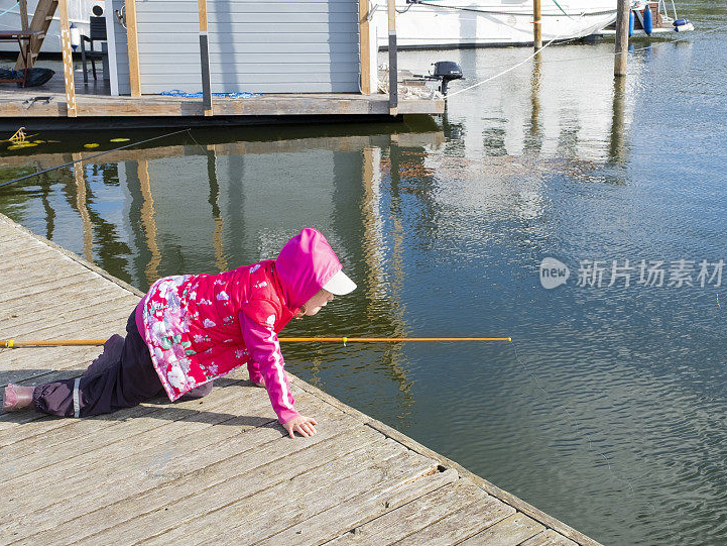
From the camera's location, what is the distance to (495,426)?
177 inches

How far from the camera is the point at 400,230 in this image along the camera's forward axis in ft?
25.7

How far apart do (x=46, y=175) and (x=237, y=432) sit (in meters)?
7.79

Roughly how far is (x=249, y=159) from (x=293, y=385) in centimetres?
727

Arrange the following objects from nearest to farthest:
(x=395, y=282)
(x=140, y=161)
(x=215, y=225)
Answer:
(x=395, y=282)
(x=215, y=225)
(x=140, y=161)

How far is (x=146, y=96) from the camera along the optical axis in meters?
13.1

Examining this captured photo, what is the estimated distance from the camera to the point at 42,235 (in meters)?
7.82

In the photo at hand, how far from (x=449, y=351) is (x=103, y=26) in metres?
10.5

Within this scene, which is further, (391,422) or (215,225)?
(215,225)

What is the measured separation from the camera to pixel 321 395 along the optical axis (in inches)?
152

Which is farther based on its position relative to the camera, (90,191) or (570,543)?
(90,191)

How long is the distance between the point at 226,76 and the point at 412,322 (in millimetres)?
8671

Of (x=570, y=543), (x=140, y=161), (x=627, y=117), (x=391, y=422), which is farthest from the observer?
(x=627, y=117)

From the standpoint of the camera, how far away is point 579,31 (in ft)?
82.6

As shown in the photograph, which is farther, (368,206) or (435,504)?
(368,206)

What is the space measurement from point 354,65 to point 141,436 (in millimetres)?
10606

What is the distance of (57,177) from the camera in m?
10.2

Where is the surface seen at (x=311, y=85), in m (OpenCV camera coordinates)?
(-0.84, -3.01, 13.39)

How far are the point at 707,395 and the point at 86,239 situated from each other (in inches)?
216

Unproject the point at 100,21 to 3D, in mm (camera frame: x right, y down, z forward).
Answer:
(-4360, -4160, 13818)

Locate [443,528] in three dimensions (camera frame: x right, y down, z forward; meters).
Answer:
(0.28, 0.89, 2.90)

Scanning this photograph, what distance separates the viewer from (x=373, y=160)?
1072cm

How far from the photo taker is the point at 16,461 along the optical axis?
330cm
